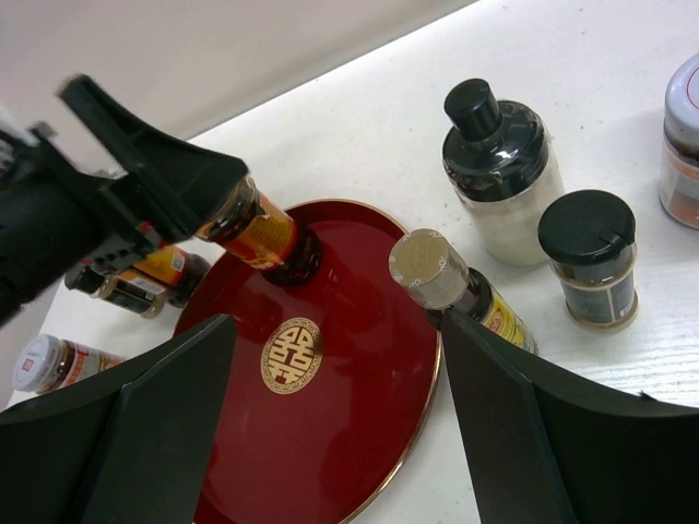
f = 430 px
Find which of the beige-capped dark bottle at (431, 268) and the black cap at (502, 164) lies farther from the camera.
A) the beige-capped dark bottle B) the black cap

B)

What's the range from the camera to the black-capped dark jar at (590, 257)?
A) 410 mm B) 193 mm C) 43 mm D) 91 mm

B)

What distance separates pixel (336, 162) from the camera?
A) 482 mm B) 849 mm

A)

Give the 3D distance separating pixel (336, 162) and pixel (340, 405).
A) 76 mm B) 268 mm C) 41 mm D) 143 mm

B)

